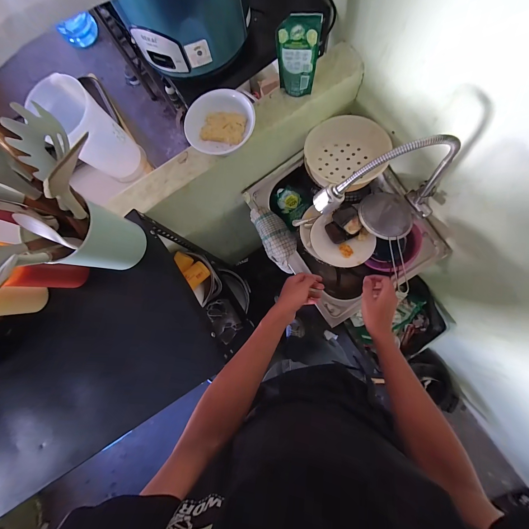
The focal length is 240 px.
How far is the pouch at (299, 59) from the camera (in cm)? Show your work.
Edge pixels: (301, 13), (290, 96)
True size ~ 17.7 cm
Apparent size = sqrt((301 - 290)**2 + (96 - 13)**2) = 84 px
Depth = focal length * true size / apparent size = 240 * 17.7 / 84 = 50.6 cm
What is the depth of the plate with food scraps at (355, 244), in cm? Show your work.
Edge pixels: (310, 230), (371, 256)
True size ~ 18.5 cm
Apparent size = sqrt((371 - 310)**2 + (256 - 230)**2) = 66 px
Depth = focal length * true size / apparent size = 240 * 18.5 / 66 = 67.3 cm
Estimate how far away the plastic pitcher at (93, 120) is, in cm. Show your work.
Edge pixels: (37, 82), (141, 177)
True size ~ 38.5 cm
Apparent size = sqrt((141 - 37)**2 + (177 - 82)**2) = 141 px
Depth = focal length * true size / apparent size = 240 * 38.5 / 141 = 65.5 cm
